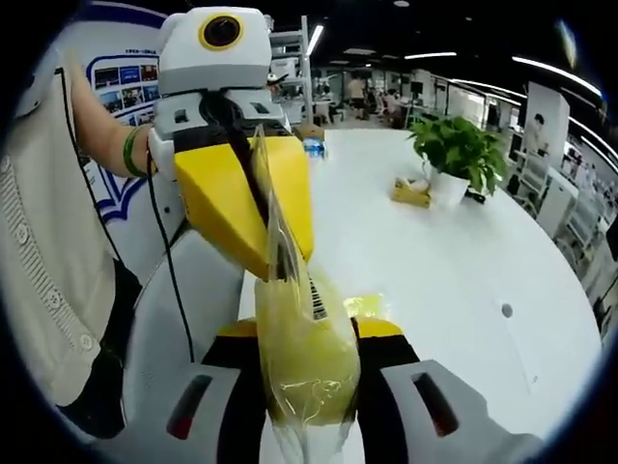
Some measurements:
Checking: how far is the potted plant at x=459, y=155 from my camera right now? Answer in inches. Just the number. 17.3
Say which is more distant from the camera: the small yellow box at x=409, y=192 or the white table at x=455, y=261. small yellow box
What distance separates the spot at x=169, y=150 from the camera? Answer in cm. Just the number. 6.5
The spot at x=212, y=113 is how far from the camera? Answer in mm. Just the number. 89
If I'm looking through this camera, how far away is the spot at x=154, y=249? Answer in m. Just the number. 1.405
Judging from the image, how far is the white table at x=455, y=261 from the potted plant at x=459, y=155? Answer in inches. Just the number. 11.8
